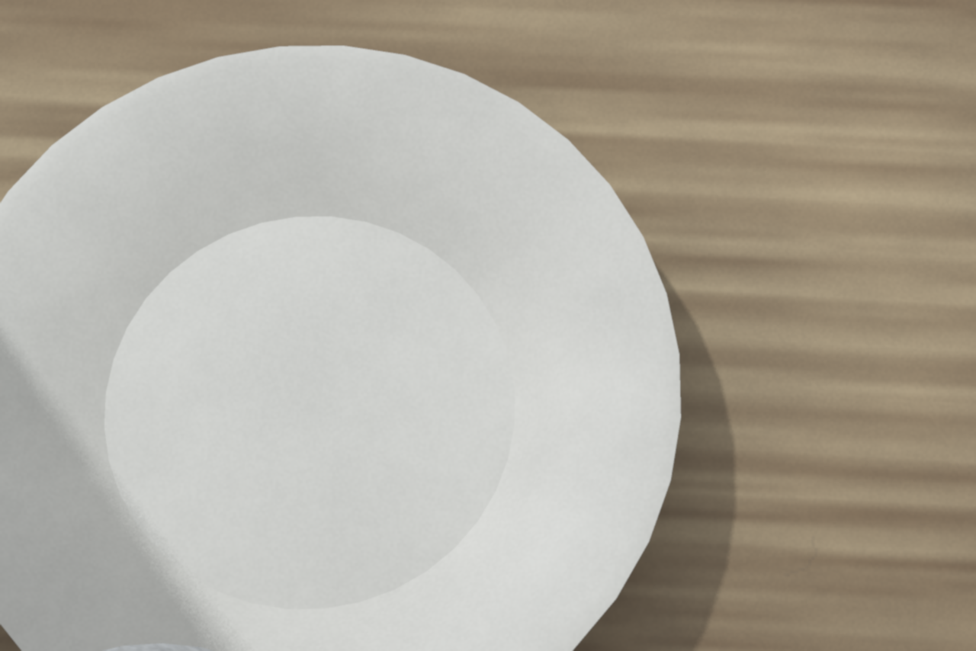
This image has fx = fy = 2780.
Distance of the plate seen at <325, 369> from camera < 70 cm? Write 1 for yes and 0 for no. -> 1
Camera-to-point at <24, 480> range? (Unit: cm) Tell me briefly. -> It's about 52.5 cm away.
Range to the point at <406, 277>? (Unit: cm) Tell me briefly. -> 54.4 cm, roughly.
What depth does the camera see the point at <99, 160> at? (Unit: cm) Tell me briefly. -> 54.3 cm, roughly.
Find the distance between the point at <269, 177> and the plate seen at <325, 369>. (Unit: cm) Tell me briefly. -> The distance is about 4.0 cm.
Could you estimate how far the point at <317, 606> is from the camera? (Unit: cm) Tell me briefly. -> Maybe 52.4 cm.
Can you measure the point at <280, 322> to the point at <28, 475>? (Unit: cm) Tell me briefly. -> Best guess: 5.7 cm.
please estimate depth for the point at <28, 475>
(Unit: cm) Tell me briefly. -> The point at <28, 475> sits about 52.6 cm away.
